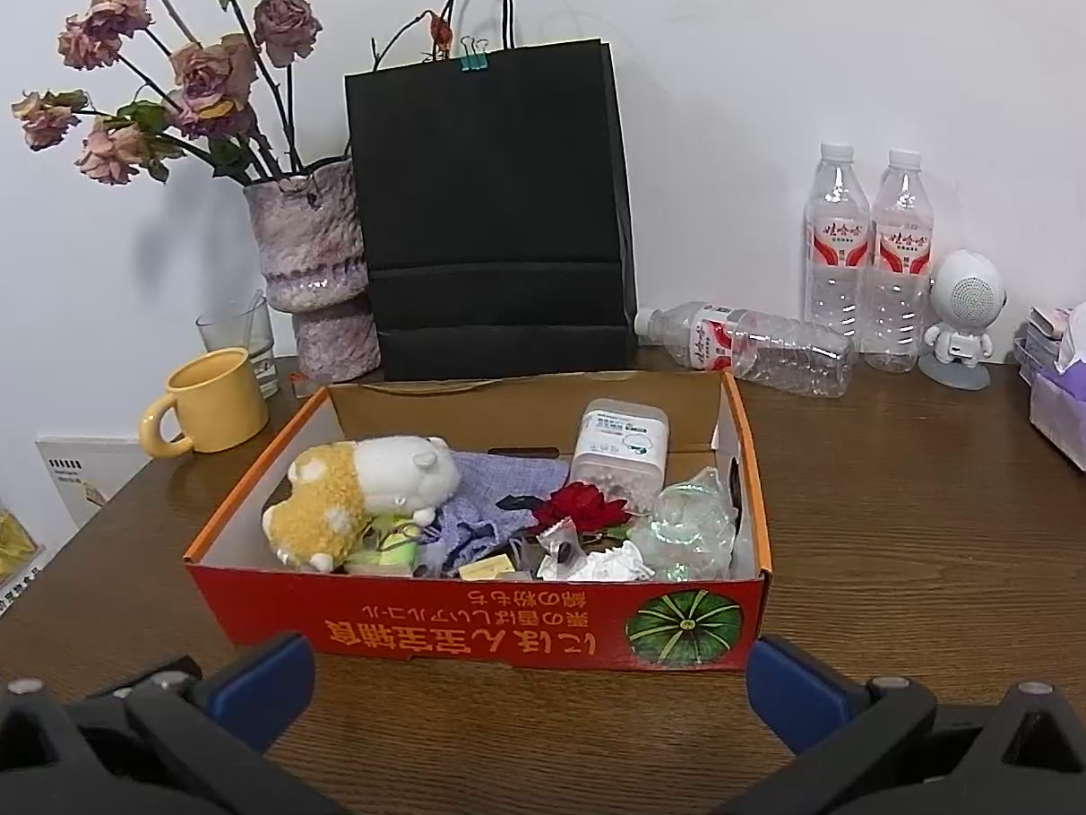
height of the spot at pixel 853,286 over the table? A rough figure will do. Roughly 3 inches
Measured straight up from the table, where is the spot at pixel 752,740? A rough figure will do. Roughly 0 inches
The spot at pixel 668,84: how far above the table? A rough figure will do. Roughly 11 inches
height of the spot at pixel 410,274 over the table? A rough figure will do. Roughly 5 inches
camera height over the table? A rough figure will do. Roughly 11 inches
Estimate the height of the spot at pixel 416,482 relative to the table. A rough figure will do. Roughly 2 inches
